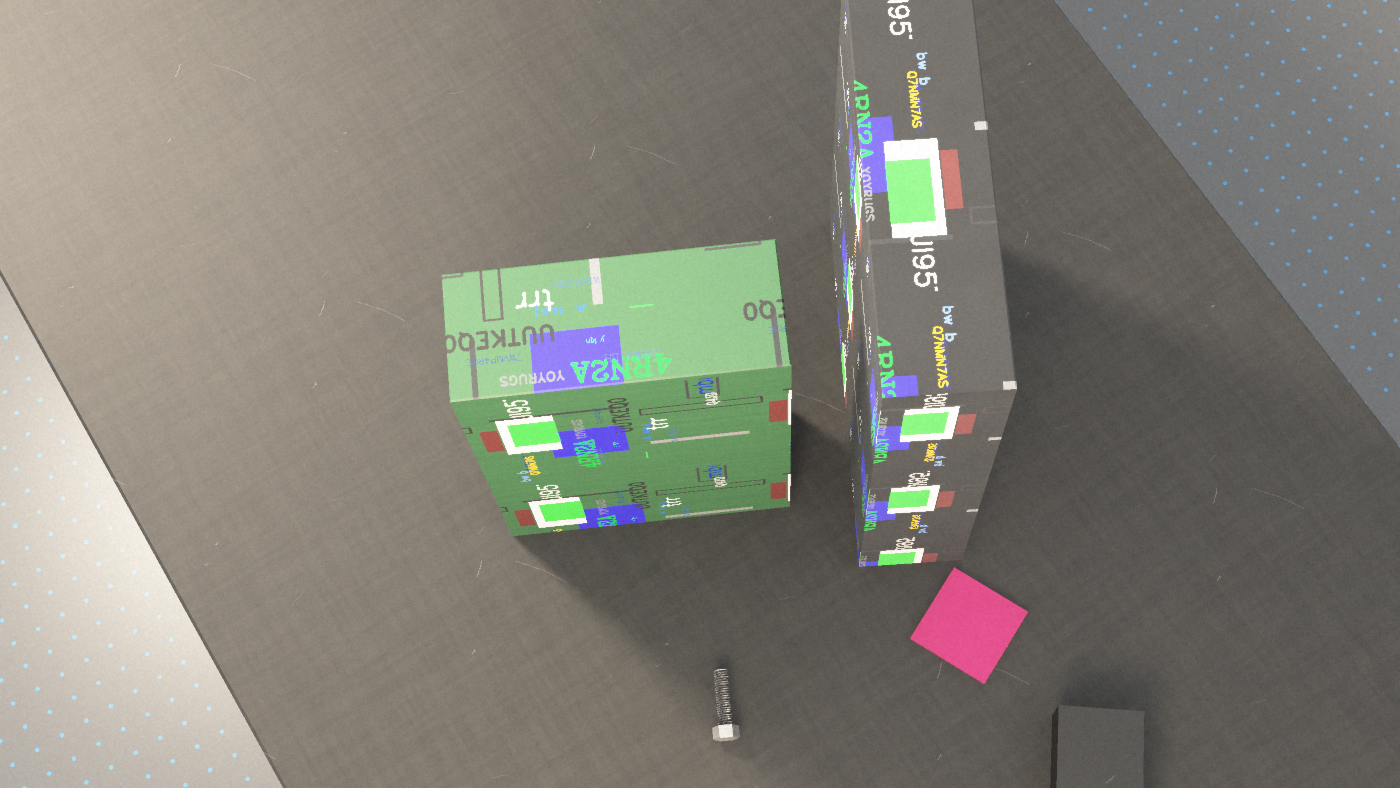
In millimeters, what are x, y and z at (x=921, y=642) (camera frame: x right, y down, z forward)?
(120, 135, 1158)

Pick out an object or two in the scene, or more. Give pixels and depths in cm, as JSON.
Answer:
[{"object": "bolt", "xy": [724, 709], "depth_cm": 114.3}, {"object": "box", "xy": [625, 385], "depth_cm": 96.6}]

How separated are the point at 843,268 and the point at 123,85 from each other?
46.8cm

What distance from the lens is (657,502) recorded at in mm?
1152

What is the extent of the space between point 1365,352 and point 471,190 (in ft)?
3.19

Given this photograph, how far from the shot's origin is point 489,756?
45.24 inches

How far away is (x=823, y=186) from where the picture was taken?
1.25 metres

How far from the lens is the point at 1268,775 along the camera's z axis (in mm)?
1131

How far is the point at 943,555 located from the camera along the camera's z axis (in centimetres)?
116.2

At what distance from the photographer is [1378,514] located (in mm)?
1174

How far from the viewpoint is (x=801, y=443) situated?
1.20m

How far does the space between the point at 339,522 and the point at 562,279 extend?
28.4cm

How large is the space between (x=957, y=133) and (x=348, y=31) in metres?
0.50

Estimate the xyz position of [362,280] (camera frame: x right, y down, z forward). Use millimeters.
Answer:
(-197, -66, 1241)

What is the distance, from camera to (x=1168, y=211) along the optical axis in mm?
1236

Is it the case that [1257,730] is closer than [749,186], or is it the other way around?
[1257,730]

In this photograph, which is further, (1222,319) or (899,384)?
(1222,319)
